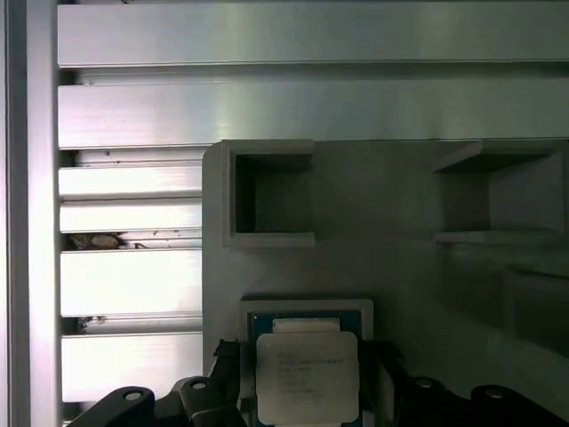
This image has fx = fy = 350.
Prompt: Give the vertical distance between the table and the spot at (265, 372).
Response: 2.1 centimetres

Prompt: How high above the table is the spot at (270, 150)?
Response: 4.3 centimetres

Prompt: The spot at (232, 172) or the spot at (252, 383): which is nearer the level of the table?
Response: The spot at (252, 383)

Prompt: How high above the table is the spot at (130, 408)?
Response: 7.5 centimetres

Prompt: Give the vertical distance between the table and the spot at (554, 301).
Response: 3.3 centimetres

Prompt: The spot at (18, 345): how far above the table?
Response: 0.0 centimetres

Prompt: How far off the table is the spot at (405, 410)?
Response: 6.8 centimetres

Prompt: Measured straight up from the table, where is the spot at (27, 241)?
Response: 0.0 centimetres

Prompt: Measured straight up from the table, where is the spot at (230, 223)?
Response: 4.6 centimetres

